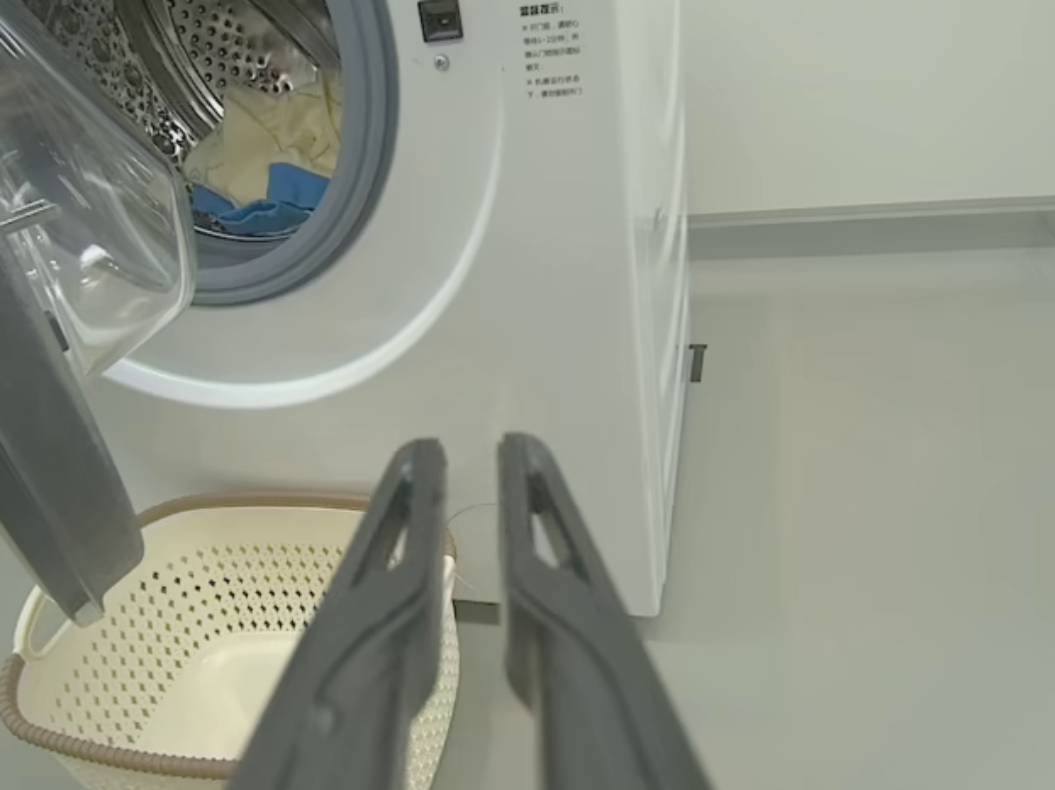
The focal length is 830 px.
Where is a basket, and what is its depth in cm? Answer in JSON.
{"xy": [134, 697], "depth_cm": 65.3}
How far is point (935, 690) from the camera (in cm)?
58.5
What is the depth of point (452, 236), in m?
0.514
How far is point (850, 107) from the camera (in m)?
1.017
